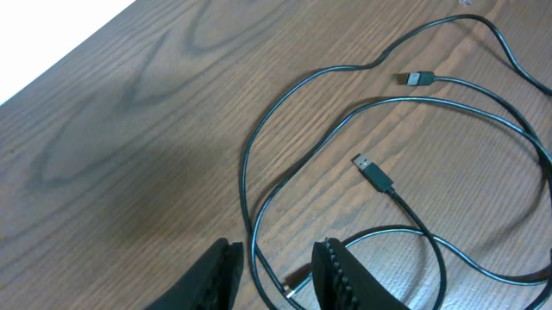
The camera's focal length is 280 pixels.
Camera-to-spot at pixel x=274, y=45 range?
(A) 648 millimeters (B) 314 millimeters (C) 74 millimeters (D) 152 millimeters
B

I want to know how far the spot at pixel x=254, y=43 is from the camera.
(A) 563 millimeters (B) 315 millimeters (C) 98 millimeters (D) 176 millimeters
B

Which of these two is further from the camera: the spot at pixel x=435, y=238, the spot at pixel x=512, y=92?
(A) the spot at pixel x=512, y=92 (B) the spot at pixel x=435, y=238
A

Say how far the spot at pixel x=264, y=119 is from the spot at pixel x=512, y=92.
(A) 265 millimeters (B) 474 millimeters
A

